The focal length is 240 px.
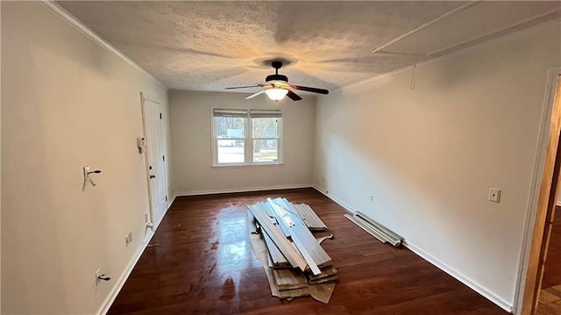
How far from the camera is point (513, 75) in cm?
206

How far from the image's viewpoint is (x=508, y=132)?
2.10 meters

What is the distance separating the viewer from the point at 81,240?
1.80 meters

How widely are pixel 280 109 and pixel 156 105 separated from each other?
2.77 m

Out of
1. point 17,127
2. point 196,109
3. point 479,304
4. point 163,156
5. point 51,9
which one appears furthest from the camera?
point 196,109

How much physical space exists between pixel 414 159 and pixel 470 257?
1.21 metres

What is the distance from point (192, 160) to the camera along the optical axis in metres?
5.46

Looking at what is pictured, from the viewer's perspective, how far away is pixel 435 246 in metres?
2.85

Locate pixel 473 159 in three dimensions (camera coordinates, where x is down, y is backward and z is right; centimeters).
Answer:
(2, -239, 191)

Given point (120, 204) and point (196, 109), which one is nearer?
point (120, 204)

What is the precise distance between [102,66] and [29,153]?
1.19 meters

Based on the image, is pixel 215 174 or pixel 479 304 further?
pixel 215 174

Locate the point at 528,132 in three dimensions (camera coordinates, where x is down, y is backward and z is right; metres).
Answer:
(-0.20, -1.97, 2.02)

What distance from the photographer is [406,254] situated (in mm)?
3084

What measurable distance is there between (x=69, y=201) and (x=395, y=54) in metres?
3.18

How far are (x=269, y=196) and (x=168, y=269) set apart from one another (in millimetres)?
2925

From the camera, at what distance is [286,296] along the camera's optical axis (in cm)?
231

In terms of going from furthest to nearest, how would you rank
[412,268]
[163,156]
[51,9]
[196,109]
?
[196,109] → [163,156] → [412,268] → [51,9]

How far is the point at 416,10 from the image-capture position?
5.21 feet

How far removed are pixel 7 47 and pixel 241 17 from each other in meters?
1.26

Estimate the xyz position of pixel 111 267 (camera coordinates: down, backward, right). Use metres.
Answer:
(1.03, -2.28, -1.59)

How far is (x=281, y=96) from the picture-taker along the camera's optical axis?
9.59ft
